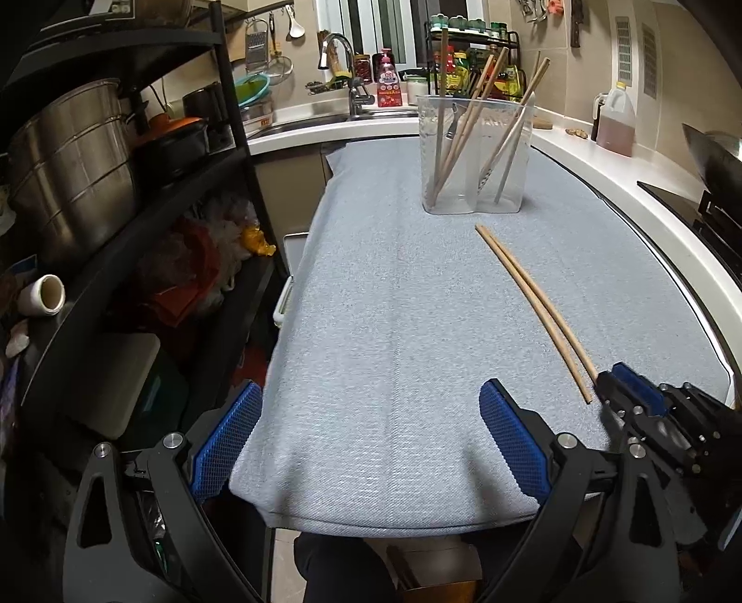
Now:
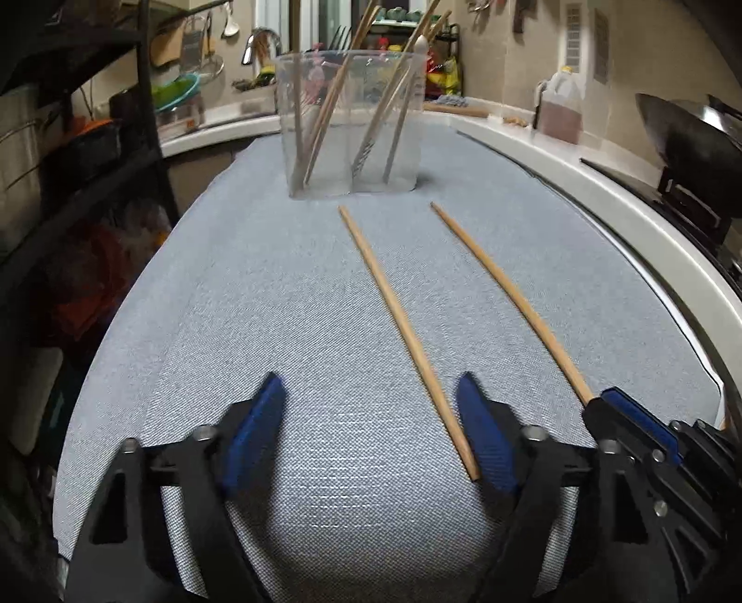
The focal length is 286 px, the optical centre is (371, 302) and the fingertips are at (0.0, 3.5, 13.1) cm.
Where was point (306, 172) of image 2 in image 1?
[438, 192]
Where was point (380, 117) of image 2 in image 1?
[498, 152]
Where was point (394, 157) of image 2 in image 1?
[504, 184]
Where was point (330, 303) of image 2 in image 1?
[498, 301]
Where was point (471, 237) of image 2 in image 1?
[569, 256]
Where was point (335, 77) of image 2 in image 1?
[464, 118]
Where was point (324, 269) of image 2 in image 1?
[485, 276]
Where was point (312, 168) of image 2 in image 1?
[441, 188]
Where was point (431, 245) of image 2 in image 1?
[547, 261]
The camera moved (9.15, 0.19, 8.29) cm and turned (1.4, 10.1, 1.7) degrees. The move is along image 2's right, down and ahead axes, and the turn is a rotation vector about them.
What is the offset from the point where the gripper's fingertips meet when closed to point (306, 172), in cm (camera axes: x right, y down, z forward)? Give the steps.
Match in image 1: (438, 192)
Lens distortion: too large to triangulate
Estimated depth ≈ 26.9 cm
Right of the camera ≈ -6.8 cm
Down from the camera ≈ -13.4 cm
Offset = (right, down, depth) − fingertips = (-6.8, -13.4, 26.9) − (0.0, 3.5, 13.1) = (-6.8, -16.9, 13.8) cm
Between the fingers? no
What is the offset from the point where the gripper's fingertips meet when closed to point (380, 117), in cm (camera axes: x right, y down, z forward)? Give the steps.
Match in image 1: (498, 152)
Lens distortion: too large to triangulate
Estimated depth ≈ 24.2 cm
Right of the camera ≈ 0.8 cm
Down from the camera ≈ -18.4 cm
Offset = (right, down, depth) − fingertips = (0.8, -18.4, 24.2) − (0.0, 3.5, 13.1) = (0.8, -21.9, 11.1) cm
Between the fingers? no
